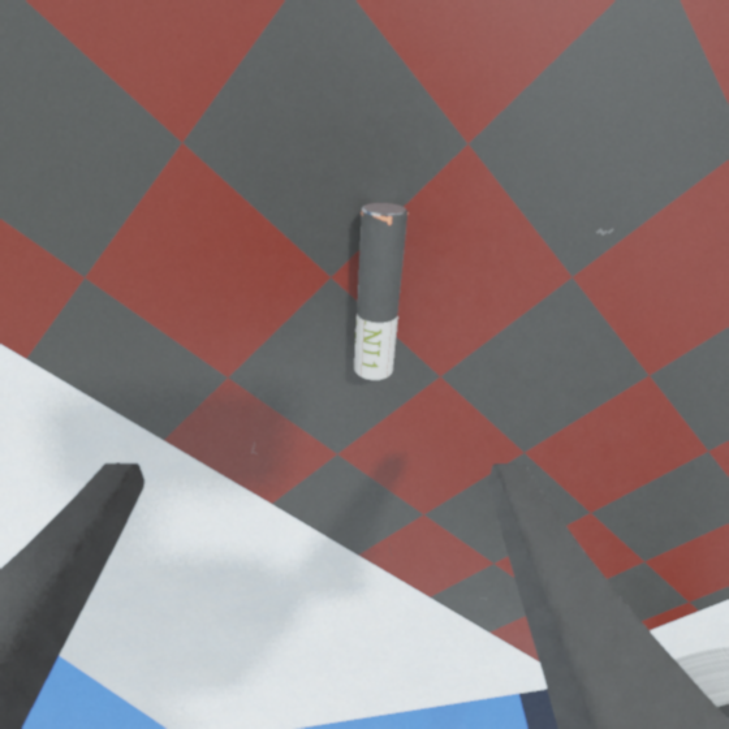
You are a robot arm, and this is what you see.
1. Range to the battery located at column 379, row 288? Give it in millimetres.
about 108 millimetres
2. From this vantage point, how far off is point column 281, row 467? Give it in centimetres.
about 15.5 centimetres
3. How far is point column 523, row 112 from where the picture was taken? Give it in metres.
about 0.098 metres
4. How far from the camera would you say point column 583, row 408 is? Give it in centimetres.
about 14.3 centimetres
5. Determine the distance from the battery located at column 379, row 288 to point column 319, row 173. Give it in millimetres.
about 29 millimetres
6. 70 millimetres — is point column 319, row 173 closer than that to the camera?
no
